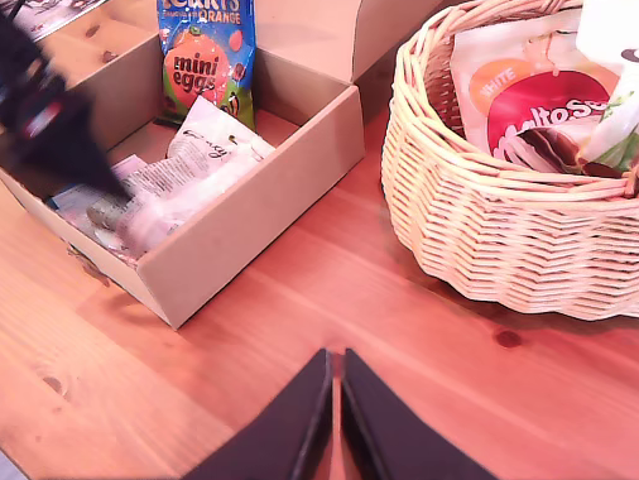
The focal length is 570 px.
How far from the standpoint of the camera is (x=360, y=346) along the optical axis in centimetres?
34.9

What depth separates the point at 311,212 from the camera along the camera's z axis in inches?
16.83

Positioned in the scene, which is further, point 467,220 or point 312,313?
point 312,313

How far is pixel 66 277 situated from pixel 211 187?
0.126 metres

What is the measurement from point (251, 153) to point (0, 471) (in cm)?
25.5

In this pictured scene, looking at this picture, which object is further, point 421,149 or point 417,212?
point 417,212

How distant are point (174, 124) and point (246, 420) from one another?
0.957 ft

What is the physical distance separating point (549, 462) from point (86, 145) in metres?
0.322

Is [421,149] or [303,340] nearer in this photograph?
[421,149]

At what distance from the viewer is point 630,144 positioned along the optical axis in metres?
0.276

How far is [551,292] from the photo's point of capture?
1.004ft

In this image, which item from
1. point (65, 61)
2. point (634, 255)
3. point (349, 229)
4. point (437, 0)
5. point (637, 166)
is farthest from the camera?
point (65, 61)

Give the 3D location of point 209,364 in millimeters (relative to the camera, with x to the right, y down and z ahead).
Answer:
(-69, 78, 358)

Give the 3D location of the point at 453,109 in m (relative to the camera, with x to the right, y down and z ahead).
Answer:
(0.088, -0.085, 0.373)

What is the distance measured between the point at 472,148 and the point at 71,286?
0.990 feet

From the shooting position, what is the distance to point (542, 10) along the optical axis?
0.344 meters

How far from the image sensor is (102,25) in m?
0.657

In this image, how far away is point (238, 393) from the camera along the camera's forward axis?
1.122 feet

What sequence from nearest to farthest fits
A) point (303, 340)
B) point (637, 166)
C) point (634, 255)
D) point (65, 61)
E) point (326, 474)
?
point (326, 474), point (637, 166), point (634, 255), point (303, 340), point (65, 61)

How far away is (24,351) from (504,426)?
1.012ft

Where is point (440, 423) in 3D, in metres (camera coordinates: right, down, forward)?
(0.066, 0.100, 0.311)

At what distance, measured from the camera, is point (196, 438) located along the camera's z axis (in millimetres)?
328

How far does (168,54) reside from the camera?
1.593 feet
